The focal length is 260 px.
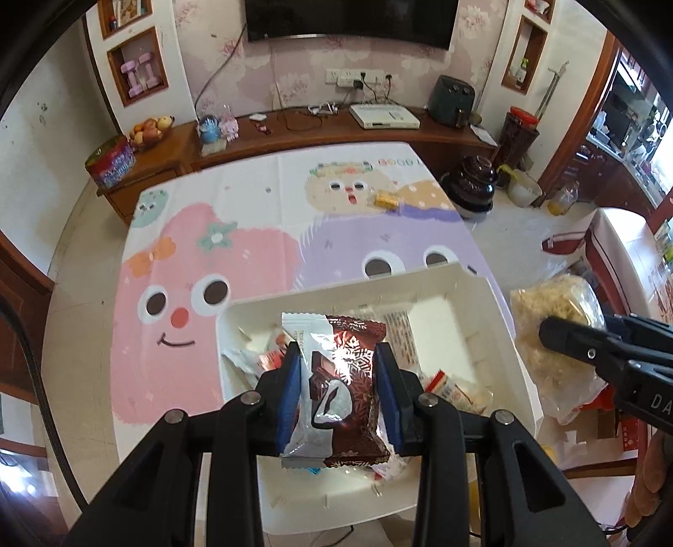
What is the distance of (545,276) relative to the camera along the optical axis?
3.925 ft

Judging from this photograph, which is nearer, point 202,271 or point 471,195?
point 202,271

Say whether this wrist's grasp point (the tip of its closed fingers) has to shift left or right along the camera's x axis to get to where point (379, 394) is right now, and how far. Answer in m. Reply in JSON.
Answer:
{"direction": "right", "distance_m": 0.018}

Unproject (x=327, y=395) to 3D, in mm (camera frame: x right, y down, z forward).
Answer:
(-3, 46, 103)

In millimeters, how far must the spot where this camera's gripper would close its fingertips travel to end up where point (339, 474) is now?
222

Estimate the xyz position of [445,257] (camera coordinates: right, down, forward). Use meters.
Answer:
(0.181, -0.046, 0.396)

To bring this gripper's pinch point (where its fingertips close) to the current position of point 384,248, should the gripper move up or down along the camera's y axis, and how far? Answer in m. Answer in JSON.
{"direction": "up", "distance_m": 0.092}

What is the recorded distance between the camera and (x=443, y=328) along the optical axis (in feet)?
1.102

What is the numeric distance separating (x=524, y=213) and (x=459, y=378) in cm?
175.6

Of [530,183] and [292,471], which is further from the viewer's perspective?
[530,183]

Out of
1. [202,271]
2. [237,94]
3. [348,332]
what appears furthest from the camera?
[237,94]

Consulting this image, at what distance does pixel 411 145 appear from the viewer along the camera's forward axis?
3.845ft

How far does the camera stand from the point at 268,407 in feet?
0.250

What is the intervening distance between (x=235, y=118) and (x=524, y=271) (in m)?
1.869

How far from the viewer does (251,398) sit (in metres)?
0.076

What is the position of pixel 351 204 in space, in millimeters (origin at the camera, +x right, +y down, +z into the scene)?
(30, -143, 441)

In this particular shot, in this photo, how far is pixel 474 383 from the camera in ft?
0.963

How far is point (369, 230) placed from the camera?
1.355 ft

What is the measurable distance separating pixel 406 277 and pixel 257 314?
0.174 meters

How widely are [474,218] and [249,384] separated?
1.488 meters

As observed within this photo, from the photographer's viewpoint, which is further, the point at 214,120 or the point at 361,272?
the point at 214,120

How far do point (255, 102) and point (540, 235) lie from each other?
1997 millimetres

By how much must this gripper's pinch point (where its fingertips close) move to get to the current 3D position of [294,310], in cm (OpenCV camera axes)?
(-4.6, -0.6, 16.3)

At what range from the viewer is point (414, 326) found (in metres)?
0.337

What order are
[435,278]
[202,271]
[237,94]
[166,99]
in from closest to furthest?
[435,278], [202,271], [166,99], [237,94]

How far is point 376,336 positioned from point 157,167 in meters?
1.161

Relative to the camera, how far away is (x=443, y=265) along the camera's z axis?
0.288 metres
